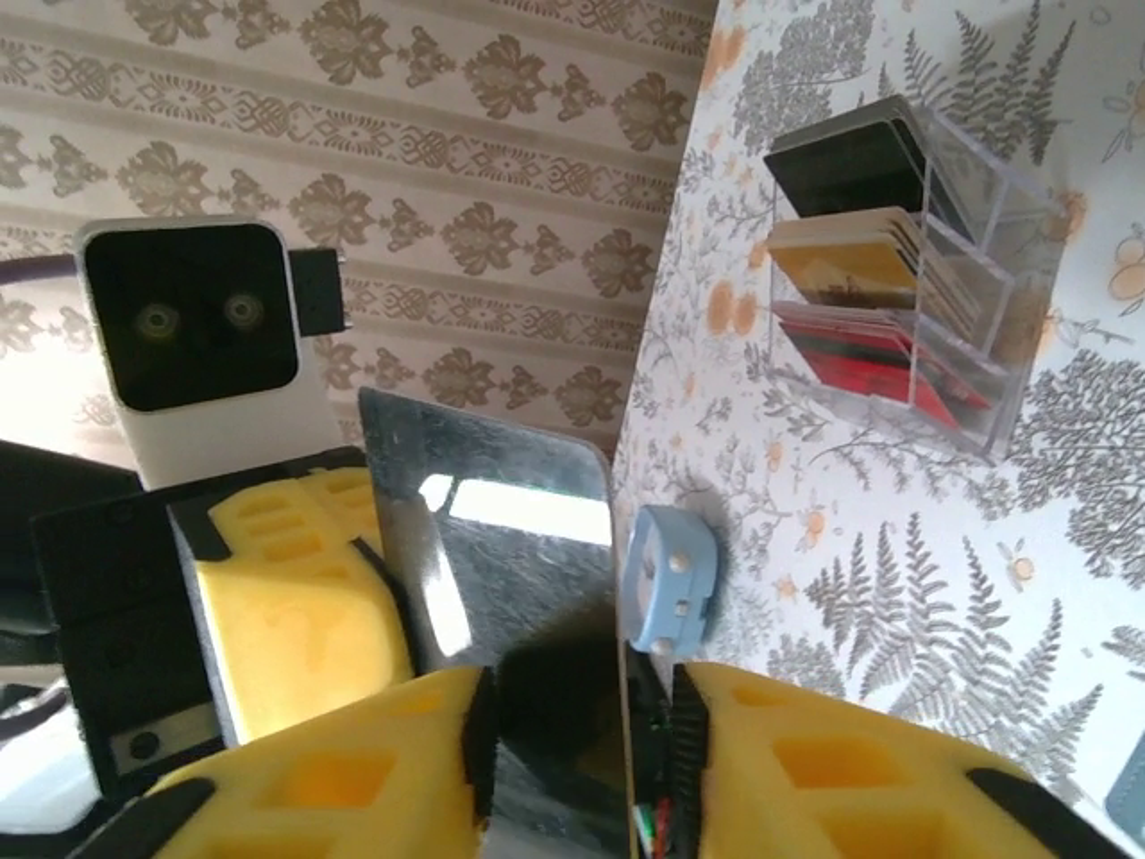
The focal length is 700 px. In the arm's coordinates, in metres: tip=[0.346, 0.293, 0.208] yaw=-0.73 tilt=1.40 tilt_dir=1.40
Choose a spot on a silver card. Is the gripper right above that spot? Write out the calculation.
Silver card: at (519, 521)
Spot straight below the gripper: right of the image
Gap right in the image ≈ 0.021 m (as if seen from straight overhead; perspective puts the point's pixel left of the landing spot)
Gap up in the image ≈ 0.014 m
Image right, in the arm's axes = (cos(yaw), sin(yaw)) = (cos(-0.73), sin(-0.73)) = (0.745, -0.667)
Image up, in the arm's axes = (-sin(yaw), cos(yaw)) = (0.667, 0.745)
Move = gap right × image right + gap up × image up = 0.021 × (0.745, -0.667) + 0.014 × (0.667, 0.745) = (0.025, -0.004) m
Goal = tip + move = (0.346, 0.293) + (0.025, -0.004) = (0.371, 0.289) m
Length of the move = √(0.025² + (-0.004)²) = 0.025 m
Lined up (within 0.02 m)? 0.025 ≥ 0.02, so no
